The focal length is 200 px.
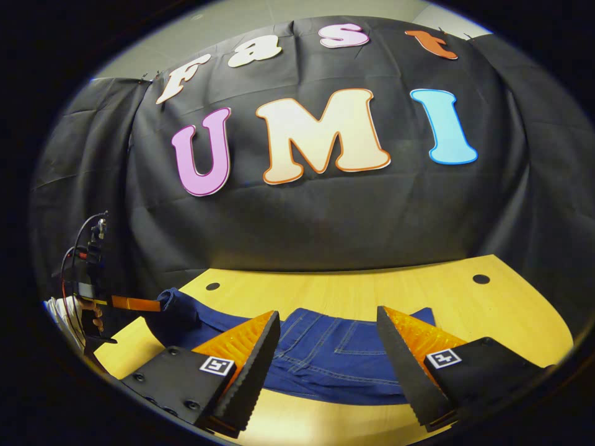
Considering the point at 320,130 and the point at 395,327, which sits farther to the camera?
the point at 320,130

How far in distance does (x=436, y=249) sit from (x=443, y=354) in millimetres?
586

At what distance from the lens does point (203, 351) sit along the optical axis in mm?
79

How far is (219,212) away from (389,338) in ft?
2.16

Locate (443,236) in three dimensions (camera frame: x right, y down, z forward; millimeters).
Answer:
(444, 47, 486)

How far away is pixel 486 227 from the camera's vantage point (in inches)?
16.73

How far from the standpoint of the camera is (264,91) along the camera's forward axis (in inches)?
19.90

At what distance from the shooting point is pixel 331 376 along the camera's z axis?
0.21 metres

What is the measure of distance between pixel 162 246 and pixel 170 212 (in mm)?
238

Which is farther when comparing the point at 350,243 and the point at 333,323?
the point at 350,243

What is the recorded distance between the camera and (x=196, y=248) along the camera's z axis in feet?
2.47

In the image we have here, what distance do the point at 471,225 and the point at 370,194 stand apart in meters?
0.36

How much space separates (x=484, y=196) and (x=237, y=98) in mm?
884

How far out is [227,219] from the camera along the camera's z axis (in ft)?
2.16

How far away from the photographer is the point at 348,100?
47.1cm

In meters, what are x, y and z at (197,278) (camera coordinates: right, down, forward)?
(-0.442, 0.264, 0.750)

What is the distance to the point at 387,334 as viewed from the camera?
0.338ft

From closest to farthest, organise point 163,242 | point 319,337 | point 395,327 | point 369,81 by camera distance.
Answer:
1. point 395,327
2. point 319,337
3. point 369,81
4. point 163,242

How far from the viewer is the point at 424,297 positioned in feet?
1.26

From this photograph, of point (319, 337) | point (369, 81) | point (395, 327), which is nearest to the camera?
point (395, 327)

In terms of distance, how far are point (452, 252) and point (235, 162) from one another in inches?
30.54

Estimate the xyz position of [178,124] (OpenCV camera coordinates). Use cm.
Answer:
(-49.0, -43.5, 58.3)

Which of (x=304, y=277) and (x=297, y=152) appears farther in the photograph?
(x=304, y=277)
